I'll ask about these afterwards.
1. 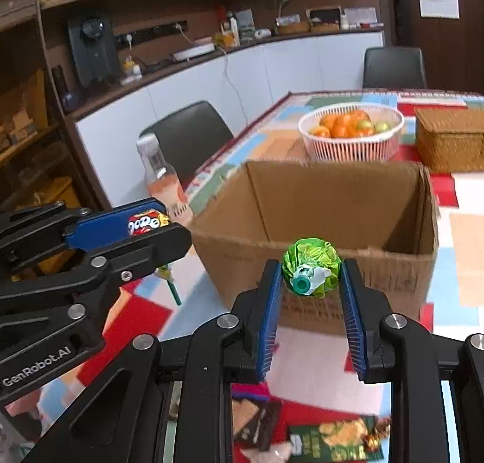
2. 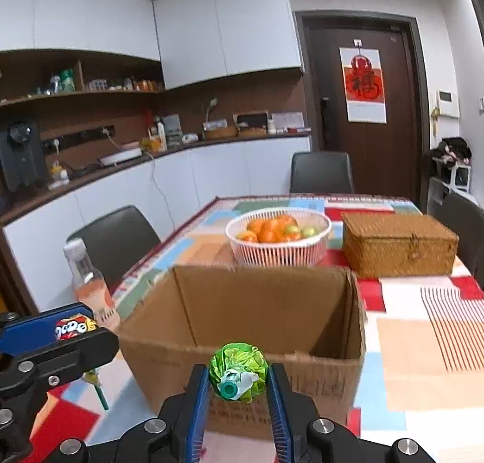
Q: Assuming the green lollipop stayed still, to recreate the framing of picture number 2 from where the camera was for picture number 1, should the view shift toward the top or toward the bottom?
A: Toward the top.
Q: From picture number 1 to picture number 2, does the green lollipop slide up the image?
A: No.
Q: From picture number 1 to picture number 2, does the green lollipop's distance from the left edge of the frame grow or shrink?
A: Shrink.
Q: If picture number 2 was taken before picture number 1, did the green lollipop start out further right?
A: No.
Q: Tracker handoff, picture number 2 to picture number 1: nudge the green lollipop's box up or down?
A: Up.
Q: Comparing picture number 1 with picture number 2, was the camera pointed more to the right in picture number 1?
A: No.
